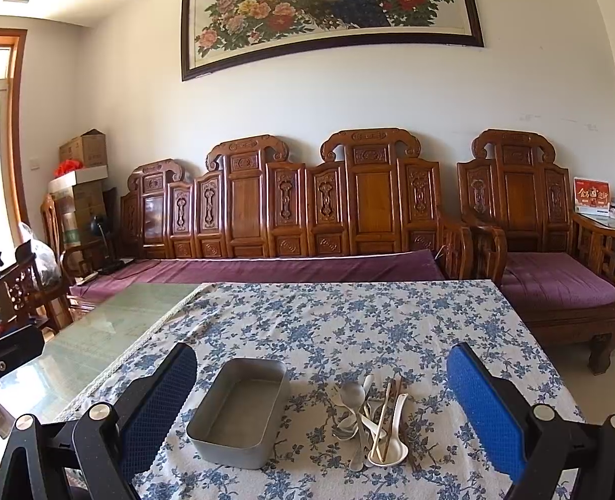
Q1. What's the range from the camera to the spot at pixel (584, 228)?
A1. 110.8 cm

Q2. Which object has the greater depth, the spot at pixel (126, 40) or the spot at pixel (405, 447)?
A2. The spot at pixel (126, 40)

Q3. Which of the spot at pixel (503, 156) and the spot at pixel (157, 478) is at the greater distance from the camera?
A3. The spot at pixel (503, 156)

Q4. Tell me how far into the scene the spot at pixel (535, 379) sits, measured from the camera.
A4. 42.6 cm

